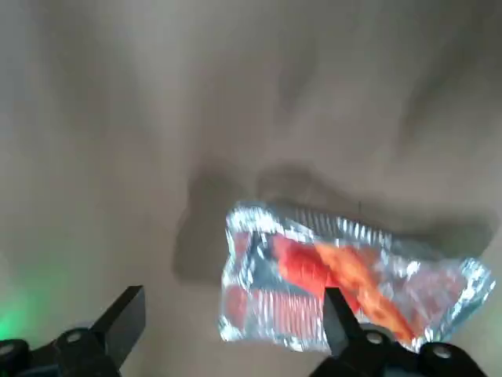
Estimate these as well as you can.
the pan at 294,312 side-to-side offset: Right by 4.9 centimeters.
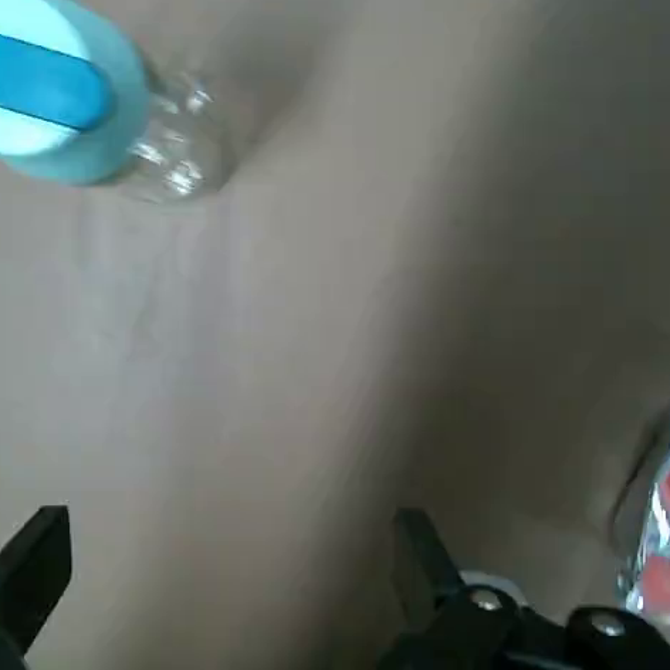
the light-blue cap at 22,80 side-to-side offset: Left by 7.5 centimeters.
